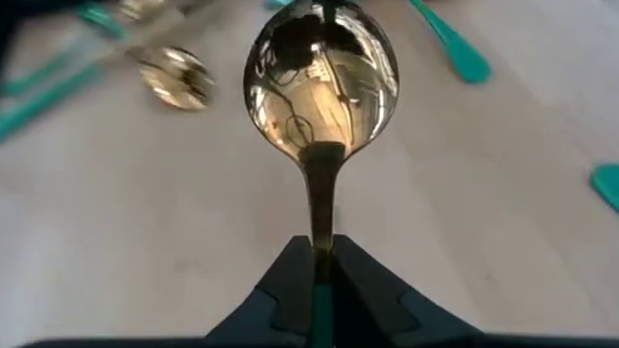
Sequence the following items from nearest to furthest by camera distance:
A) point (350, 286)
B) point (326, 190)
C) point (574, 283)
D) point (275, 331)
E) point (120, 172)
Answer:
point (275, 331), point (350, 286), point (326, 190), point (574, 283), point (120, 172)

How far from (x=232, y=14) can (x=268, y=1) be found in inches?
1.33

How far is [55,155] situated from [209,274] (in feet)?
0.512

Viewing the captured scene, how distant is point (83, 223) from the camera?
23.9 cm

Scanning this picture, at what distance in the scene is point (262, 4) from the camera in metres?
0.361

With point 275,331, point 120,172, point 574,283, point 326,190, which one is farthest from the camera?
point 120,172

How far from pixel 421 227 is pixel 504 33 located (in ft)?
0.583

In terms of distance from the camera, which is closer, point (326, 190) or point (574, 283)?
point (326, 190)

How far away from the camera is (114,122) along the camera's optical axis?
0.952ft

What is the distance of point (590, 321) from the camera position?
0.185 meters

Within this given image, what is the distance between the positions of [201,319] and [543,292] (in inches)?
6.43

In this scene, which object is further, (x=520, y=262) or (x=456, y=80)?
(x=456, y=80)

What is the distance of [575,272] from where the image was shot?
0.651 feet

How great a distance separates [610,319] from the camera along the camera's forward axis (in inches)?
7.26

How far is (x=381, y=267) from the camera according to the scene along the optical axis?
87 mm

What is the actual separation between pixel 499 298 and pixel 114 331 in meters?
0.188

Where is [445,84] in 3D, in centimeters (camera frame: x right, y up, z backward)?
(9.0, 6.0, -28.2)

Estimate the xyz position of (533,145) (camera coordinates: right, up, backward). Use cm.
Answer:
(12.9, 1.6, -24.5)

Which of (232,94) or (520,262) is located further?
(232,94)

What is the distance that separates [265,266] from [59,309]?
11.3 cm

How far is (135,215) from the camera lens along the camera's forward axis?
238 millimetres

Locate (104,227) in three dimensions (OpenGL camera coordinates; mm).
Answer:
(-123, -32, -235)

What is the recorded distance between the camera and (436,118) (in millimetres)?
265
